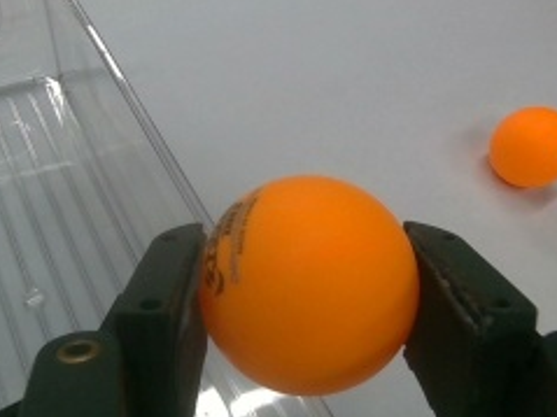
Give me the depth of the ball @ [308, 287].
(1) 37 millimetres (2) 69 millimetres
-> (2) 69 millimetres
Can you measure the ball @ [308, 287] to the spot at pixel [292, 129]?
(1) 206 millimetres (2) 117 millimetres
-> (1) 206 millimetres
Checking: how far is the spot at pixel [278, 54] from my camera right now?
(1) 1585 millimetres (2) 305 millimetres (3) 528 millimetres (4) 915 millimetres
-> (2) 305 millimetres
